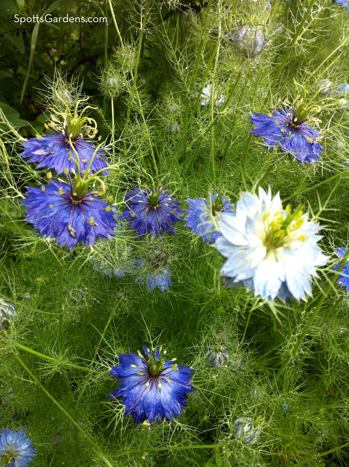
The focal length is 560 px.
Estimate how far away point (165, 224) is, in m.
0.32
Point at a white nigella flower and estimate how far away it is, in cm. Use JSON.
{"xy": [269, 247], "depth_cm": 22.7}
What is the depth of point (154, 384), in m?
0.28
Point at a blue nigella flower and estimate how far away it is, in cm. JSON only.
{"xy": [68, 214], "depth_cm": 24.7}
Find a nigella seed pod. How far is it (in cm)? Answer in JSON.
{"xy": [249, 40], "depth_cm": 32.1}
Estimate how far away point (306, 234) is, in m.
0.23
